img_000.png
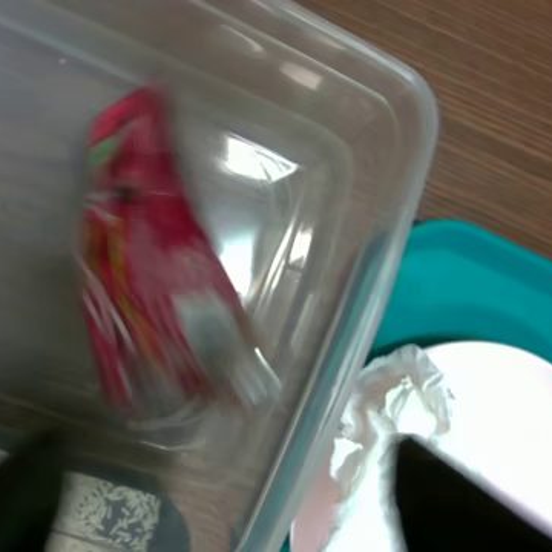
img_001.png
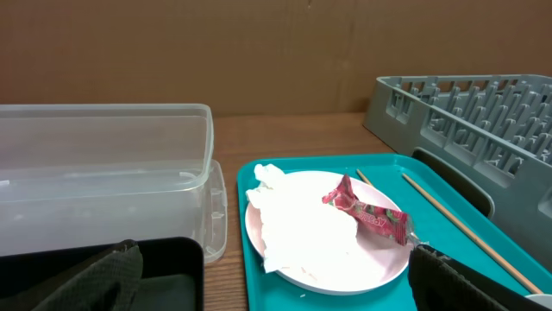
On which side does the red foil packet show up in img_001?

Right

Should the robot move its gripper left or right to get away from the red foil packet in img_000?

Right

